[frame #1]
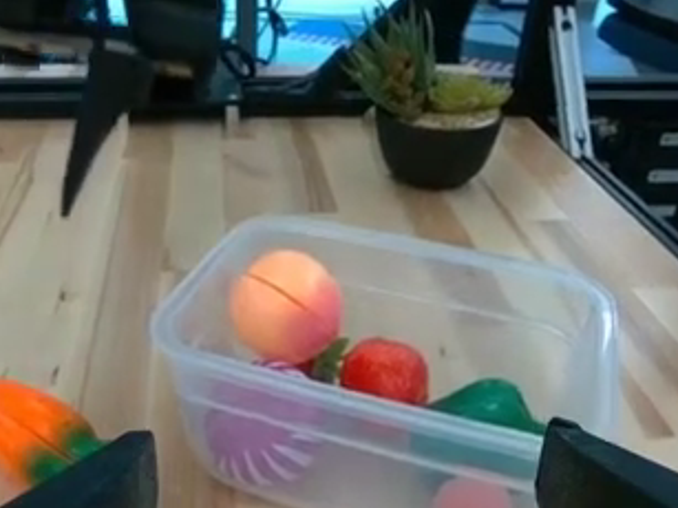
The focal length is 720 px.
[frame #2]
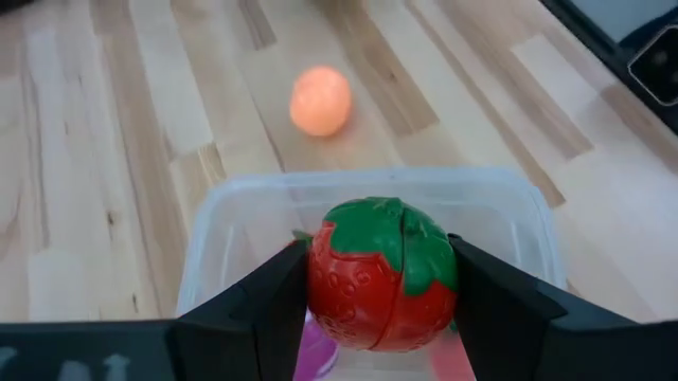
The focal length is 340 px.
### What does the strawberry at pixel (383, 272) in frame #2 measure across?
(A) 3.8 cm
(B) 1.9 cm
A

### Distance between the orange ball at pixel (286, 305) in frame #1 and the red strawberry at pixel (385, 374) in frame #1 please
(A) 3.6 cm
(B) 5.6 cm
B

